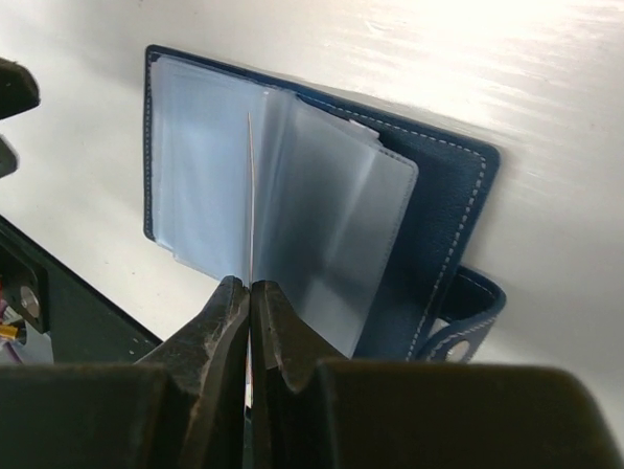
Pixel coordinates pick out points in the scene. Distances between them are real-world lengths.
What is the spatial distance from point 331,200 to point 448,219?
0.042 m

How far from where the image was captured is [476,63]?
0.139 m

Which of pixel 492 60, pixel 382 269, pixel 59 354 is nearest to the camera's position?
pixel 492 60

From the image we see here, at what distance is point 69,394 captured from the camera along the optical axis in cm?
3.0

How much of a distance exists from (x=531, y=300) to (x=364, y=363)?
0.136 m

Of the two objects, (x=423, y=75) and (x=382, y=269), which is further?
(x=382, y=269)

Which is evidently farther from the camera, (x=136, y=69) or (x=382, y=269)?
(x=136, y=69)

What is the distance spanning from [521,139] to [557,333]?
2.46 inches

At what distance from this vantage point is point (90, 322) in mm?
331

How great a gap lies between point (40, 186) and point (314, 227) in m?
0.246

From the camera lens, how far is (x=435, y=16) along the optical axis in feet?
0.461

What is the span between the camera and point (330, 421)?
0.032 metres

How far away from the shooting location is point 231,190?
0.626ft

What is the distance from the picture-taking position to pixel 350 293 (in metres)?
0.179

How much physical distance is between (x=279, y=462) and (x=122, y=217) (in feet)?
0.783

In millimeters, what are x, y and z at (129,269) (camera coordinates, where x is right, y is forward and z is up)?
(-118, 280, -23)

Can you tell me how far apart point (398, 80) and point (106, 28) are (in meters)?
0.161

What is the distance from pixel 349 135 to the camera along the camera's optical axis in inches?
6.29

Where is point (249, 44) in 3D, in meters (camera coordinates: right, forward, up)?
(-0.025, 0.178, 0.076)

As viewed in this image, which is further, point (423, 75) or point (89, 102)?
point (89, 102)

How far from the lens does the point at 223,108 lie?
0.185 meters

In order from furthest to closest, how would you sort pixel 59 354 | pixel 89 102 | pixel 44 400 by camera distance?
pixel 59 354, pixel 89 102, pixel 44 400

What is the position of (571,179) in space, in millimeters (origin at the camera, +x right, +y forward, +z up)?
(73, 137, 16)
